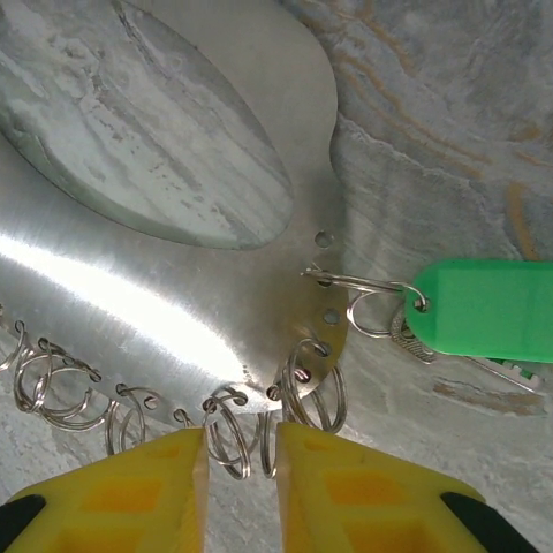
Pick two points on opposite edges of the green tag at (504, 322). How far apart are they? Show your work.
True span ≈ 2.2 cm
Endpoints: (503, 360), (507, 261)
Span in the image = √((507 - 503)² + (360 - 261)²) = 99 px
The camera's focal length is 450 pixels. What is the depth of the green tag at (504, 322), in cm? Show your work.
Depth = focal length × true span / span in the image = 450 × 2.2 / 99 = 10.0 cm
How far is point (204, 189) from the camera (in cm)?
12.1
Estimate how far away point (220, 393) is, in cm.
12.8
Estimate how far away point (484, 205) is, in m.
0.10
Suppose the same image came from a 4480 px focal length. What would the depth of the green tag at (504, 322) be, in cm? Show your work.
Depth = focal length × true span / span in the image = 4480 × 2.2 / 99 = 99.6 cm
